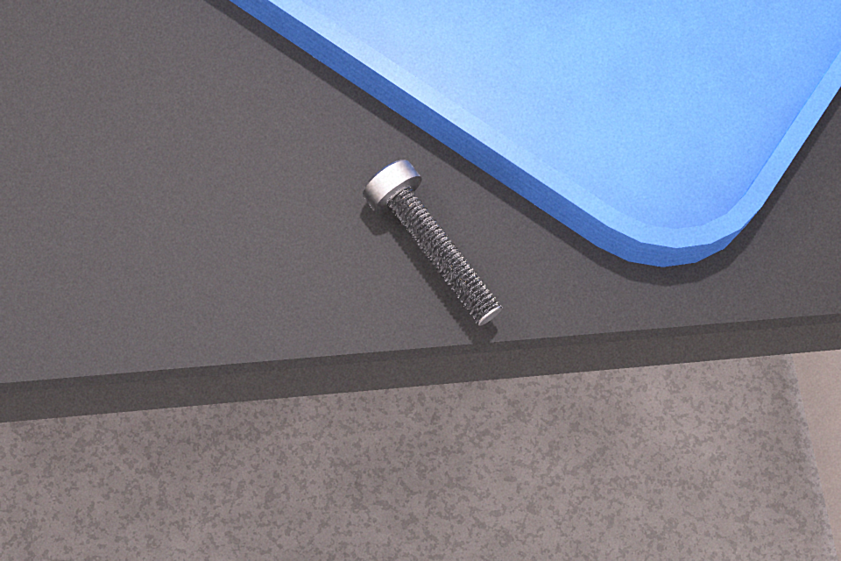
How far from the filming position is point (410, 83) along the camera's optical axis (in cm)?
37.3

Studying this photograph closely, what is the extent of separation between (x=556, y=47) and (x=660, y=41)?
0.099 feet

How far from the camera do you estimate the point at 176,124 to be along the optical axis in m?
0.376

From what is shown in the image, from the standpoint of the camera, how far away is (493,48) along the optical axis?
1.286 ft

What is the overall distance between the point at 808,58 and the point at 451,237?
0.389 ft

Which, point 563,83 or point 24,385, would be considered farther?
point 563,83

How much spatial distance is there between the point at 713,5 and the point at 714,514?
0.636 metres

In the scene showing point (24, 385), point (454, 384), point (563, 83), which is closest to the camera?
point (24, 385)

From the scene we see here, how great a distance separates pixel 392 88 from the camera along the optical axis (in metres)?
0.375

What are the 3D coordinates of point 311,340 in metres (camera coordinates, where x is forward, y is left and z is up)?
(0.359, 0.028, -0.015)

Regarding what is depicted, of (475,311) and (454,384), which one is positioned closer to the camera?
(475,311)

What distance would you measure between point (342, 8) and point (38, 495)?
2.068 ft

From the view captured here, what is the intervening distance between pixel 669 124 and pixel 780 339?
0.067 metres

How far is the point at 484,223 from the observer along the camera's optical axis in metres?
0.376

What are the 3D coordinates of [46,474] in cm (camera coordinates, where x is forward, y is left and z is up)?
(94.1, 25.0, -13.0)

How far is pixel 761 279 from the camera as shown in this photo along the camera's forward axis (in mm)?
379

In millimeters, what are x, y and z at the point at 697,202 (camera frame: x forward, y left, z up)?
(381, -75, 21)

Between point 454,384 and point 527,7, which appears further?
point 454,384

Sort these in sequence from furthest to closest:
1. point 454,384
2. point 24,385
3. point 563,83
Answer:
point 454,384, point 563,83, point 24,385

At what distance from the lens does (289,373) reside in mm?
361

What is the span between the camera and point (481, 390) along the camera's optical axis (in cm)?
99.5

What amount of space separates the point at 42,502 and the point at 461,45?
0.639 meters

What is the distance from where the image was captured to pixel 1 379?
1.136 feet
